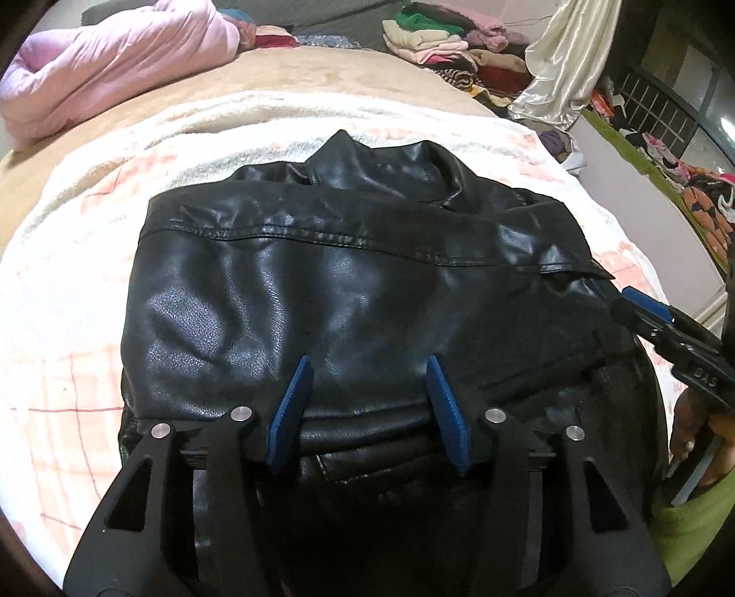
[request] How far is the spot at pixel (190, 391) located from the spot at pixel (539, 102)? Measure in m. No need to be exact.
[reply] approximately 2.04 metres
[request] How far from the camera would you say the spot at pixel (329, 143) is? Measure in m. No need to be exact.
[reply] approximately 0.26 metres
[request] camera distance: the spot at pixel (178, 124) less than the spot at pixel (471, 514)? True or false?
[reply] false
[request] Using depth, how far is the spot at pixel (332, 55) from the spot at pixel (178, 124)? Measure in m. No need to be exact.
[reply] approximately 1.01 metres
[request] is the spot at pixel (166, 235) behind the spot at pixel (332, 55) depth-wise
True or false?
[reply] false
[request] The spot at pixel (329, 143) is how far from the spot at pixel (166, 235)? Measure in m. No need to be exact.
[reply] approximately 0.18 metres
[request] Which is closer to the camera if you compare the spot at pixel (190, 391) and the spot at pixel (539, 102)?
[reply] the spot at pixel (190, 391)
